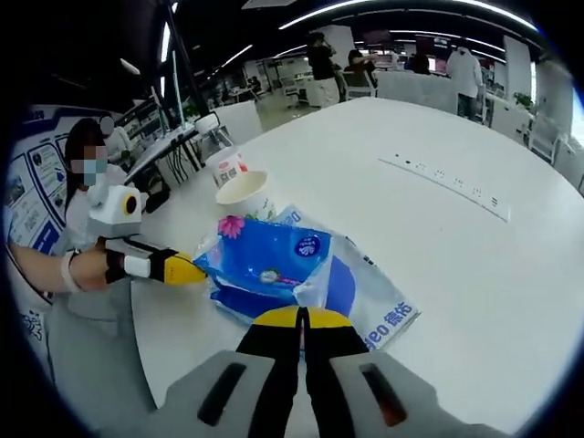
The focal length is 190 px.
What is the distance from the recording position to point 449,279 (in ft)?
0.541

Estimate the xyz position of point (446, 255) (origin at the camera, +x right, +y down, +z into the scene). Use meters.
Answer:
(0.180, 0.042, 0.185)

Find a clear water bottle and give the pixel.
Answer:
(225, 168)

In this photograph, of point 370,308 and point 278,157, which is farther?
point 278,157

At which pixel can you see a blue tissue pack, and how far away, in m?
(269,265), 0.165 m

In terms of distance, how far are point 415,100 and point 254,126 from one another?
63.94 inches

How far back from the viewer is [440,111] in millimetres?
557

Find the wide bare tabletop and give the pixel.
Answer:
(474,256)

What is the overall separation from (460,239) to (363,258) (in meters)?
0.147

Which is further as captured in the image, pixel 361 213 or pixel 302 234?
pixel 361 213

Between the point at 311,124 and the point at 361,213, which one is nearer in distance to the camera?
the point at 361,213

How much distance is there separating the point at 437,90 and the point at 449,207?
2.660 ft

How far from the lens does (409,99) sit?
27.47 inches

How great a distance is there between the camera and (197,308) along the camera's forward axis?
0.697 ft

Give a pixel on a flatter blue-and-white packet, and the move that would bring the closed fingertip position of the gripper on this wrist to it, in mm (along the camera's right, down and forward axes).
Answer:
(380, 315), offset (63, 32, 27)

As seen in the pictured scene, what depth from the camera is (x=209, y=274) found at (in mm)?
174

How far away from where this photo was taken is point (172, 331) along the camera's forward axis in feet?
0.625

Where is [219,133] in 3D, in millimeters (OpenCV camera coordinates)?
(-115, -125, 235)

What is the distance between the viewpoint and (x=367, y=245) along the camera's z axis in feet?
0.751

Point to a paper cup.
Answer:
(244, 191)

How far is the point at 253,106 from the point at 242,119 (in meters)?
0.185

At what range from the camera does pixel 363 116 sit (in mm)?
579
